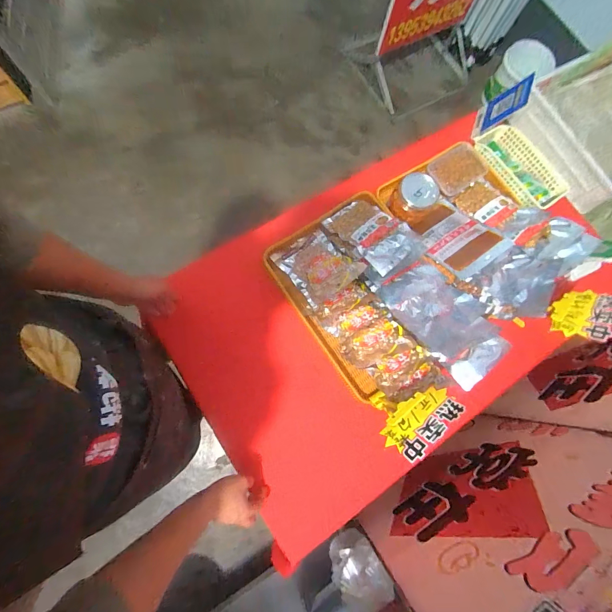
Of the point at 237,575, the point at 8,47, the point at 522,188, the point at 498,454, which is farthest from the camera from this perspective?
the point at 8,47

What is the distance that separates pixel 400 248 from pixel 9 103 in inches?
85.15

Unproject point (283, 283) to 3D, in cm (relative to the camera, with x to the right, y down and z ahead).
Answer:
(-5.6, -5.6, 80.2)

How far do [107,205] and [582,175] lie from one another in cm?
198.5

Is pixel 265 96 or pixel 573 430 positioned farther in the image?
pixel 265 96

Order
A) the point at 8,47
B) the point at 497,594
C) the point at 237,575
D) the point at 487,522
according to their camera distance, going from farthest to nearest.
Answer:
the point at 8,47 → the point at 237,575 → the point at 487,522 → the point at 497,594

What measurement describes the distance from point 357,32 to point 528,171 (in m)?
1.607

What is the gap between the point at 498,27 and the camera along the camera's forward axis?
1.790 metres

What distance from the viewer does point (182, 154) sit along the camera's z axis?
66.96 inches

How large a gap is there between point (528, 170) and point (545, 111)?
0.176 m

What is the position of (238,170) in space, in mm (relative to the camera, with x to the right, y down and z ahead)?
(-351, -707, 1691)

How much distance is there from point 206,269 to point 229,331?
0.591 feet

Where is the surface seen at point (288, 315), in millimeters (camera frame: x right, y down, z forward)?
(-48, 28, 894)

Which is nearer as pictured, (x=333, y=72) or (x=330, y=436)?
(x=330, y=436)

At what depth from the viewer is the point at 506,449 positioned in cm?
77.2

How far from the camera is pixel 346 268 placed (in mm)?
763

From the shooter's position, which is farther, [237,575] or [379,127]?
[379,127]

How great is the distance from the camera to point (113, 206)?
5.525ft

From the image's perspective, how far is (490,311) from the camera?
789mm

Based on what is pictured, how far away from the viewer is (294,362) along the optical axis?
0.882 m

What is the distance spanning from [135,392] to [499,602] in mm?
577

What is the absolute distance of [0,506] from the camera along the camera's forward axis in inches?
8.34

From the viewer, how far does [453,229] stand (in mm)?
856
